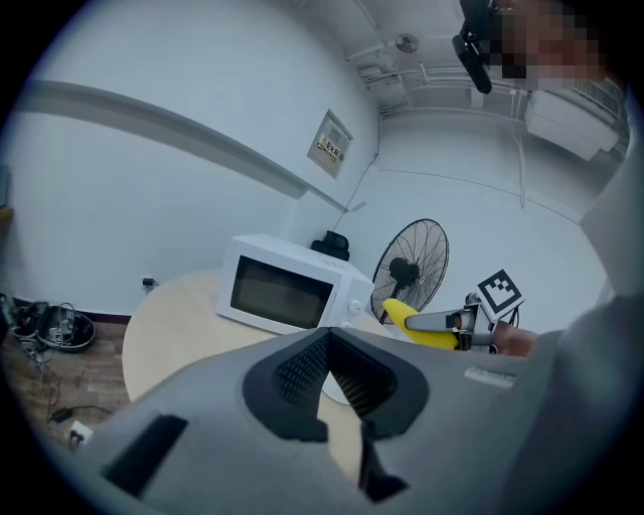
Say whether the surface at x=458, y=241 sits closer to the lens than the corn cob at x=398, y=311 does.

no

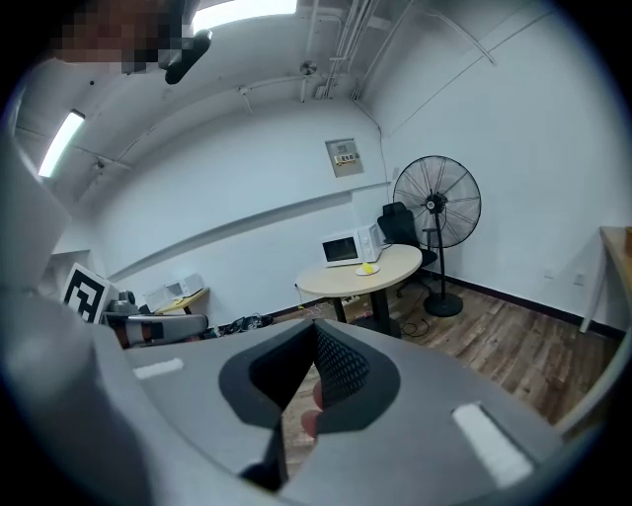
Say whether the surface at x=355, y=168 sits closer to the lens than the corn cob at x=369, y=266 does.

no

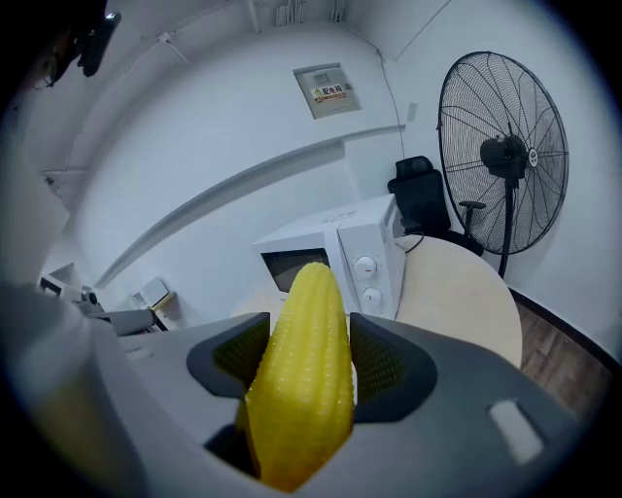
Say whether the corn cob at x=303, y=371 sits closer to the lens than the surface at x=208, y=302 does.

yes

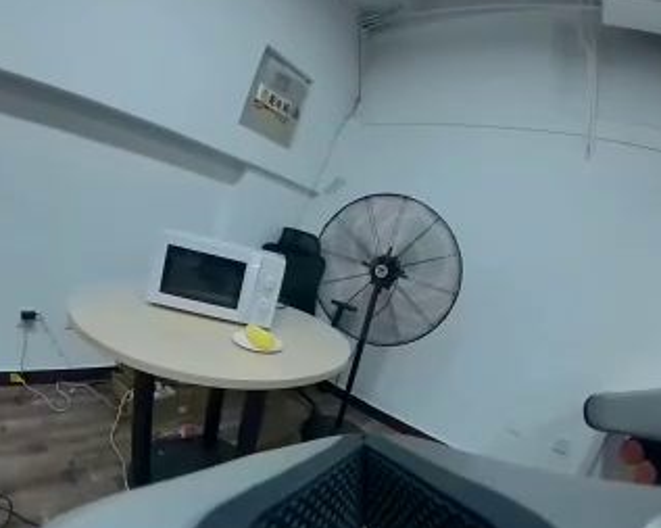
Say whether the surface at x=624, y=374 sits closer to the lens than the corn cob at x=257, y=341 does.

no

